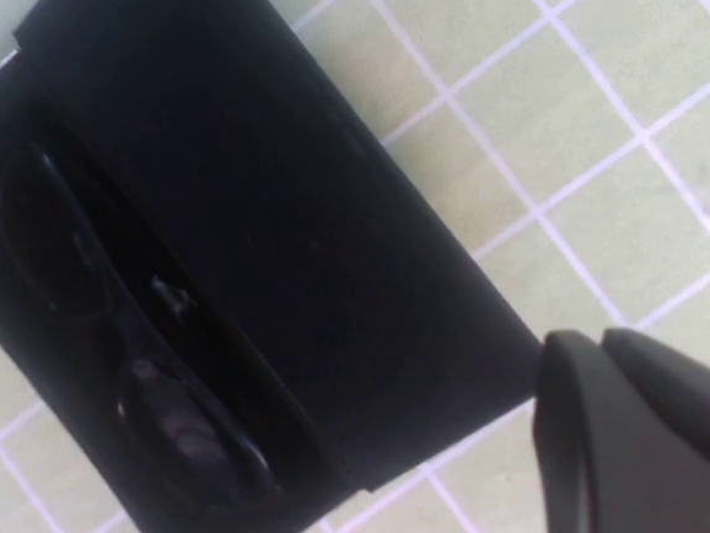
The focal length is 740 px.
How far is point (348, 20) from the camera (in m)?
0.245
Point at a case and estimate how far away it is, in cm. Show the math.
Location: (294, 215)
Endpoints: (17, 29), (380, 487)
Apparent span = √((380 − 17)² + (487 − 29)²) = 584 px
Physical span ≈ 16.8 cm
Distance = focal length × physical span / apparent span = 740 × 16.8 / 584 = 21.3 cm
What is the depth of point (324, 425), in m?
0.213
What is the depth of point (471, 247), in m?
0.246
